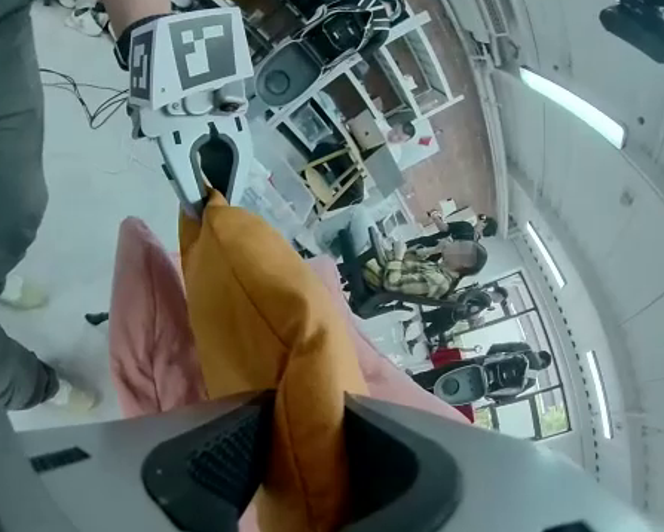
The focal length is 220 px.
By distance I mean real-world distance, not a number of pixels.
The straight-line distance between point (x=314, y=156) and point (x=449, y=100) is 1.84 metres.
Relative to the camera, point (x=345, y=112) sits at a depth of 2.67 metres.
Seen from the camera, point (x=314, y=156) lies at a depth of 2.06 metres.
